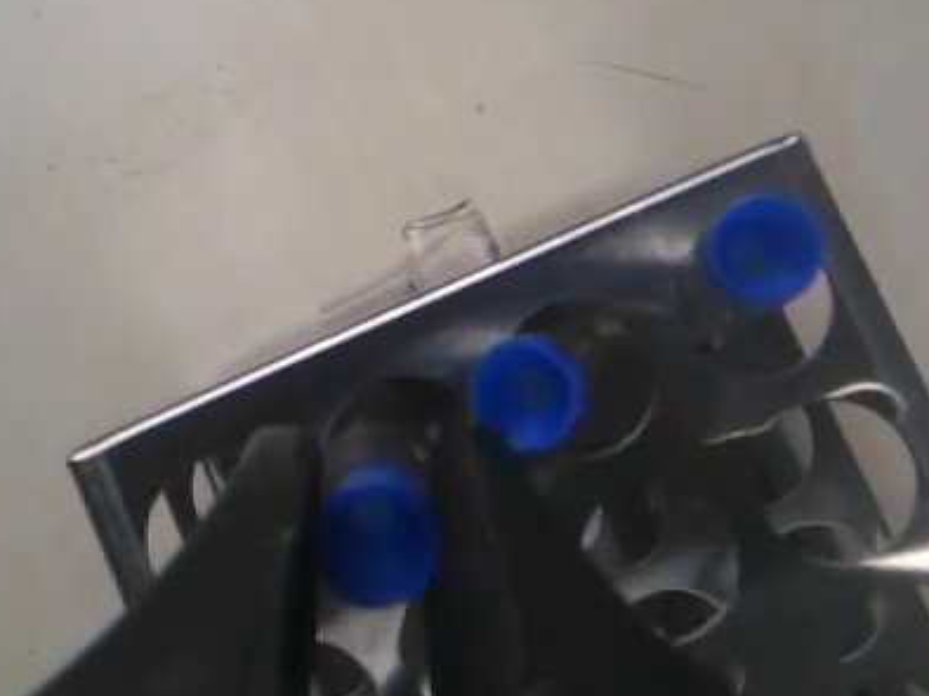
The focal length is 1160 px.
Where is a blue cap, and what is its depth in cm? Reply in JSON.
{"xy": [767, 248], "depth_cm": 12.5}
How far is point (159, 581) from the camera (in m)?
0.086
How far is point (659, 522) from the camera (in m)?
0.156
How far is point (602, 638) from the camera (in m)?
0.079
